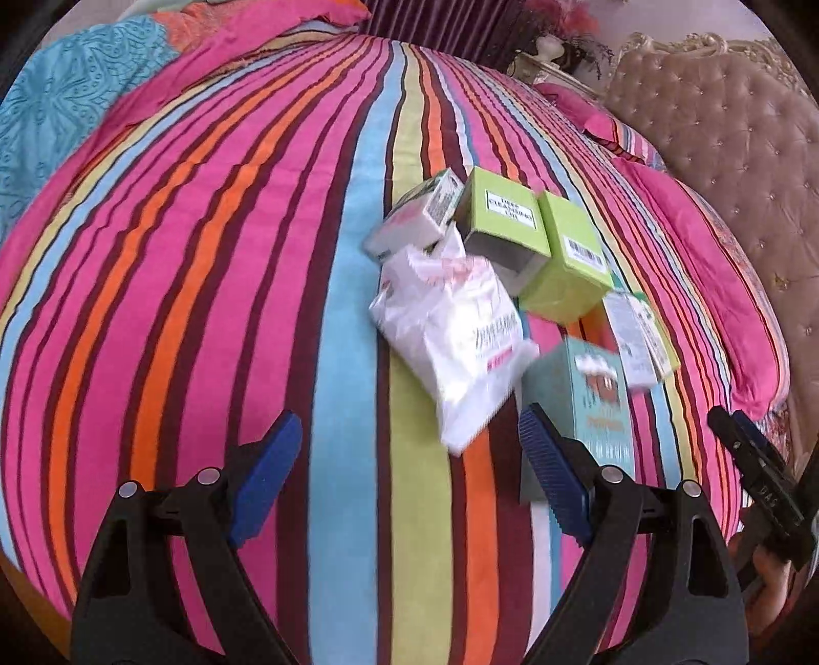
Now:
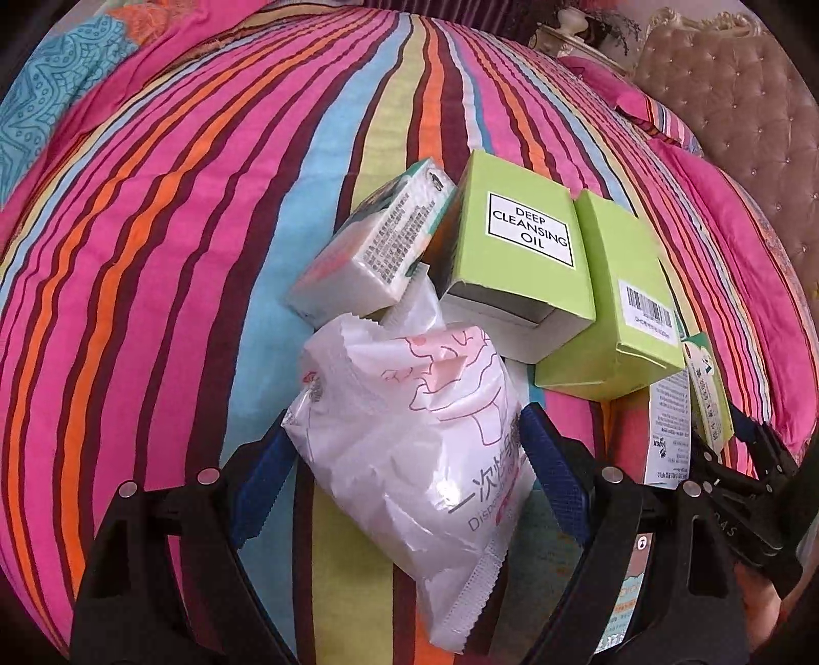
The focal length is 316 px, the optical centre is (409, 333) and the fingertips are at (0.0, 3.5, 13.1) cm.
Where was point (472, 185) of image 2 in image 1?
[476, 185]
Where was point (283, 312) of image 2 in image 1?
[360, 255]
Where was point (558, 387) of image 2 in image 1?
[534, 309]
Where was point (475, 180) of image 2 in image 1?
[477, 182]
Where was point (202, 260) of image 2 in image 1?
[294, 222]
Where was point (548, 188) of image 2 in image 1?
[520, 190]
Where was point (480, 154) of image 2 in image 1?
[477, 168]
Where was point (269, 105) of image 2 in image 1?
[314, 123]
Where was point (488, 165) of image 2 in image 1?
[483, 175]
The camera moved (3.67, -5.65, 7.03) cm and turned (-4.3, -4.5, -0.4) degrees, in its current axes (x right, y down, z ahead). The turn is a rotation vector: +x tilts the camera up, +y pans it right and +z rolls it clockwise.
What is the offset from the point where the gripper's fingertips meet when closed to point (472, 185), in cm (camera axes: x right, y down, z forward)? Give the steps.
Same point in image 1: (476, 185)
Lens distortion: too large to triangulate
Estimated depth: about 11.5 cm
Right of the camera: about 2.6 cm
Down from the camera: about -5.9 cm
Offset = (right, down, depth) - fingertips = (2.6, -5.9, 11.5) - (0.0, 3.5, 13.1) = (2.6, -9.4, -1.6) cm
Is that point where the fingertips would close? no
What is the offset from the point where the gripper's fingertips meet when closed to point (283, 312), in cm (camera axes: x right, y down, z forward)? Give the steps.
Same point in image 1: (360, 255)
Lens distortion: small
Without the rotation = (360, 255) rotated by (4.3, 4.5, 0.4) degrees = (385, 230)
Shift in x = 385 - 283 = 102 px
Pixels from centre = 385 - 409 = -24 px
Depth = (focal length * move right - pixels from centre * move ahead) / shift = (316 * 3.67 - (-24) * 7.03) / 102 = (1159.72 - (-168.72)) / 102 = 1328.44 / 102 = 13.0 cm
Right of the camera: about -5.5 cm
Down from the camera: about -0.9 cm
Offset = (right, down, depth) - fingertips = (-5.5, -0.9, 13.0) - (0.0, 3.5, 13.1) = (-5.5, -4.4, -0.1) cm
Is that point where the fingertips would close? no
